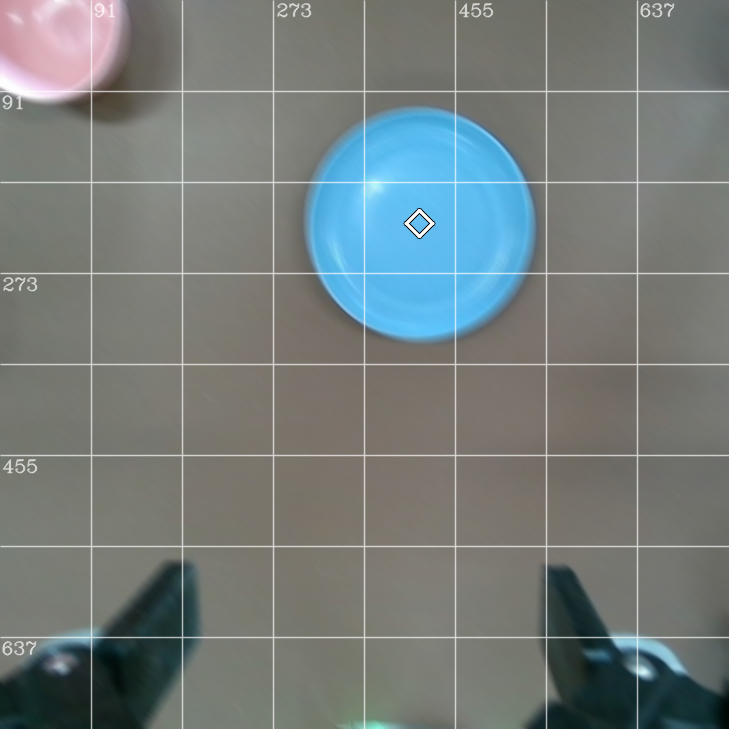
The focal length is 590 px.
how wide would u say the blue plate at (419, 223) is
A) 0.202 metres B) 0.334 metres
A) 0.202 metres
